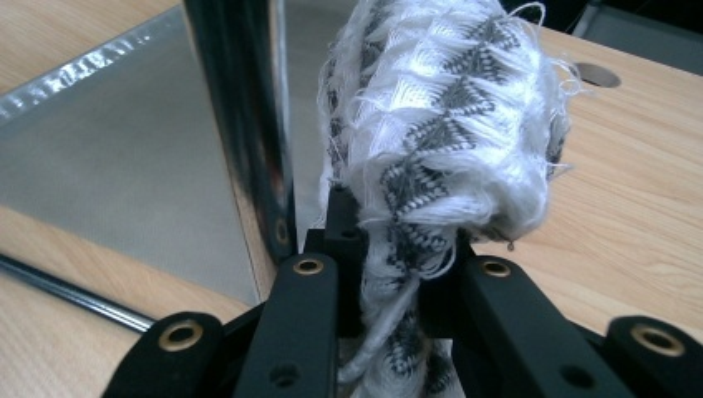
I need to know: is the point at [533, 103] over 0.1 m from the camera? No.
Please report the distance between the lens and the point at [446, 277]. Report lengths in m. ~0.080 m.
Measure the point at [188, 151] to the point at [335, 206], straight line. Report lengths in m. ~0.182 m.
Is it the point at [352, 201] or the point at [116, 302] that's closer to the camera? The point at [352, 201].
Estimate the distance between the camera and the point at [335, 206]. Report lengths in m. ~0.087 m.
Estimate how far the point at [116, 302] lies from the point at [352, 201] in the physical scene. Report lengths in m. ~0.139 m.
